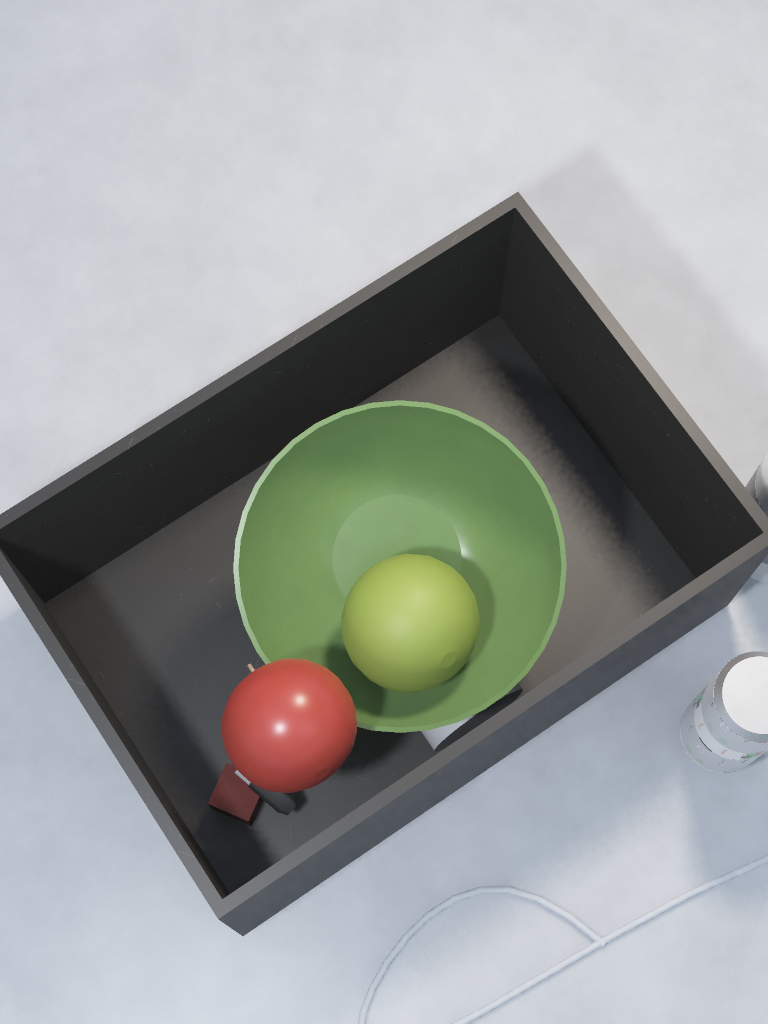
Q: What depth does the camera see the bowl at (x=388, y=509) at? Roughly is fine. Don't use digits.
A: one hundred ten centimetres
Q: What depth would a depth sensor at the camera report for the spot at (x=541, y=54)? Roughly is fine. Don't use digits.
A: one hundred thirty centimetres
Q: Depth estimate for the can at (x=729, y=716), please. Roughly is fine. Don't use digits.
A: one hundred two centimetres
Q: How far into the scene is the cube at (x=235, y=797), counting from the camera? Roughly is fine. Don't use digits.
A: one hundred eleven centimetres
